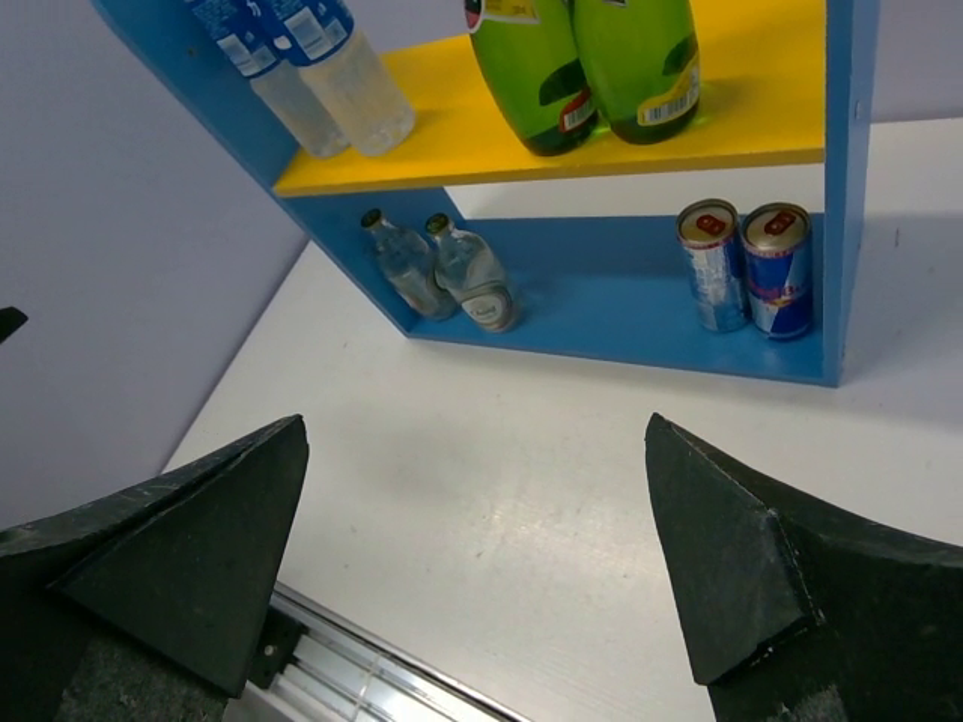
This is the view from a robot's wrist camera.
Give me the fingertip distance to the green bottle at pixel (637, 44). In centimetres, please.
about 28.2 cm
